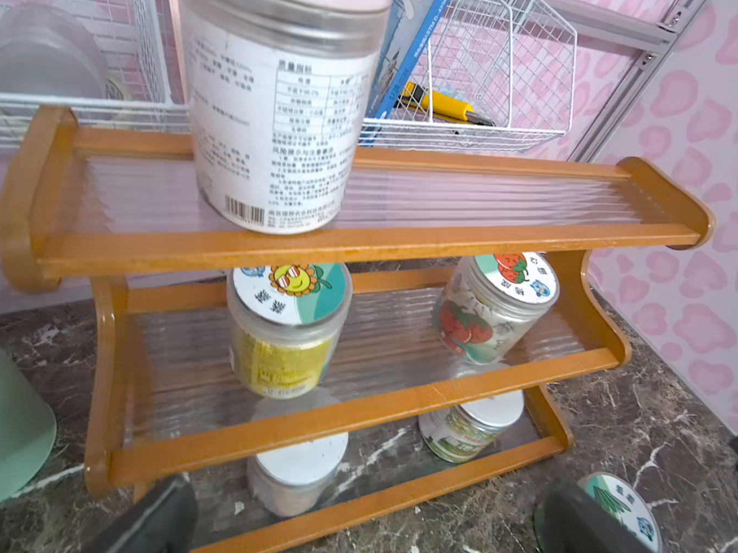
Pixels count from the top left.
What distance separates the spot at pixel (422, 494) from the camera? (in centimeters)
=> That's 38.6cm.
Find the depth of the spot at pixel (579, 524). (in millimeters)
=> Close to 80mm.
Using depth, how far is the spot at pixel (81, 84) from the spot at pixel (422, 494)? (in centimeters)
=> I'd say 44.1cm.
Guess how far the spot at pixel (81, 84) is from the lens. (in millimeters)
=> The depth is 242mm.
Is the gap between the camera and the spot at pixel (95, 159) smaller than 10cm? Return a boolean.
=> False
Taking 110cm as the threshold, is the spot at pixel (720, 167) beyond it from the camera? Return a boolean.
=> False
